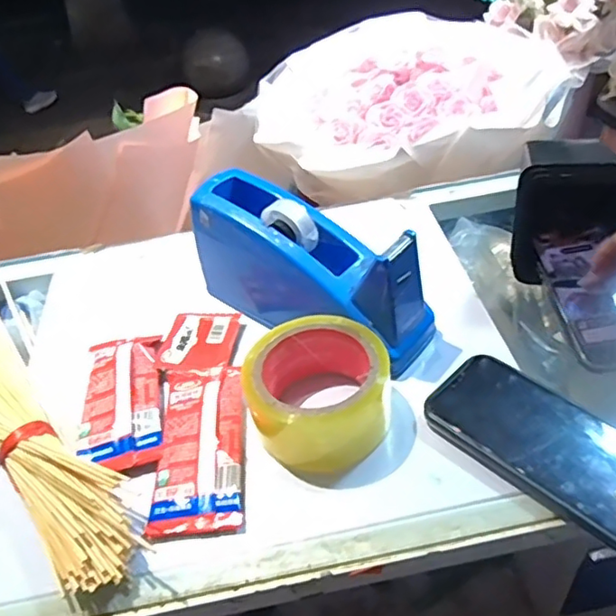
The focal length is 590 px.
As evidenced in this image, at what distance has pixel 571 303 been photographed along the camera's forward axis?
46.6 cm

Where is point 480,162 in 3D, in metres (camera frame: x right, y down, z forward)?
(0.240, -0.202, 0.811)

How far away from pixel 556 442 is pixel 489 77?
2.331ft

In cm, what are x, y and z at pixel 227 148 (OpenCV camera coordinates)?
(-15.3, -30.3, 113.6)

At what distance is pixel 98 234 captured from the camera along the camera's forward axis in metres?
0.874

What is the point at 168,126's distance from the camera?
35.94 inches

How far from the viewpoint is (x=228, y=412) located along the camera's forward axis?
0.435 m

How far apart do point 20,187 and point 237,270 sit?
41.0 centimetres

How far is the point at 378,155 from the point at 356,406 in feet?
1.648

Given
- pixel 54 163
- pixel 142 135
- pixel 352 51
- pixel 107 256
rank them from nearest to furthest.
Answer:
pixel 107 256
pixel 54 163
pixel 142 135
pixel 352 51

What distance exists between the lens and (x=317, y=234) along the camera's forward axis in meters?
0.470

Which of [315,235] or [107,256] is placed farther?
[107,256]

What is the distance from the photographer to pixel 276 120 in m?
0.898

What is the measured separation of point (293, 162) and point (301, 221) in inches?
15.83

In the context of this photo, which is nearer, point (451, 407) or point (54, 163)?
point (451, 407)

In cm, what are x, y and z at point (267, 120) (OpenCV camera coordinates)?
(-5.9, -28.1, 89.5)

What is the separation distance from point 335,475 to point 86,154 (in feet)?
1.902

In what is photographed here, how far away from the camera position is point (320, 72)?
1.042m

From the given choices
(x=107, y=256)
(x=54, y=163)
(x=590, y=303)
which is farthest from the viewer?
(x=54, y=163)

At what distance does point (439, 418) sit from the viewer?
409 mm

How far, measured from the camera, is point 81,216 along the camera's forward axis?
844 mm

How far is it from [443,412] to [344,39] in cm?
90.7

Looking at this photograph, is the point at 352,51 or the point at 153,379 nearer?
the point at 153,379
